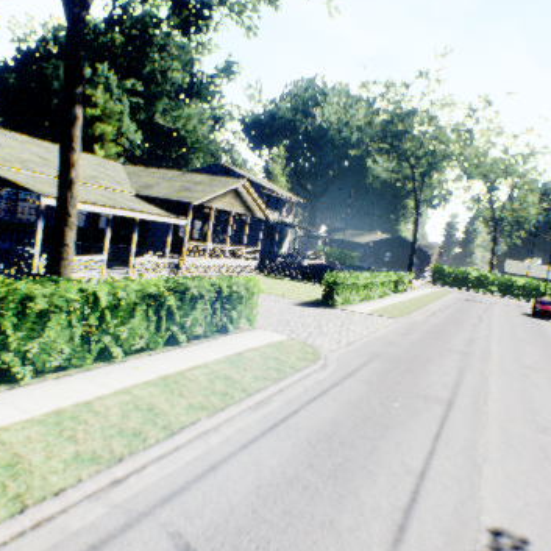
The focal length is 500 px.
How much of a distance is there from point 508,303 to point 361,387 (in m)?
49.5

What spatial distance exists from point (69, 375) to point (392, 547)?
6847 mm

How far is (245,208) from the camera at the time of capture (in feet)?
120

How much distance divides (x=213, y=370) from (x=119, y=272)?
17.7 m

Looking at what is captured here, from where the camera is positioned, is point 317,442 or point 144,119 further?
point 144,119

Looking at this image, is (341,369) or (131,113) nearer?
(341,369)

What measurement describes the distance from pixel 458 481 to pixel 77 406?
634 centimetres

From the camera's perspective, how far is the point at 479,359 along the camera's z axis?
734 inches

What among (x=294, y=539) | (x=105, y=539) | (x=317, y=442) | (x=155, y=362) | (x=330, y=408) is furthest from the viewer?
(x=155, y=362)

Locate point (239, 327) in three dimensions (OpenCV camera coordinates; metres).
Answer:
(-1.23, 1.83, 17.78)

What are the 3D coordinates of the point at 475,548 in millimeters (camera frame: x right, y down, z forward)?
(2495, 3400, 6062)

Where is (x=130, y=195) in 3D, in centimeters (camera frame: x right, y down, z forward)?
(-885, -488, 3130)

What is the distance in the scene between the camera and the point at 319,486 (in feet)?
23.3

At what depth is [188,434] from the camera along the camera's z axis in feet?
26.1

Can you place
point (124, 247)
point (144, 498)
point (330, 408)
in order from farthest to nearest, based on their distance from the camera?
point (124, 247)
point (330, 408)
point (144, 498)

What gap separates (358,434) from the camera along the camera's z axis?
9272mm

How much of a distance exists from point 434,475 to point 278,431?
273cm

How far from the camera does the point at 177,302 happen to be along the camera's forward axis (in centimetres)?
1304

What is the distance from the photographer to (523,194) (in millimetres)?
75213

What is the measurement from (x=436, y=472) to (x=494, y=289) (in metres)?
70.0

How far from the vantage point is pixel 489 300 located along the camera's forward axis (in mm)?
55651

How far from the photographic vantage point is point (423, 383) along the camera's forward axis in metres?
13.8

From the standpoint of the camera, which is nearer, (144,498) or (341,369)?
(144,498)
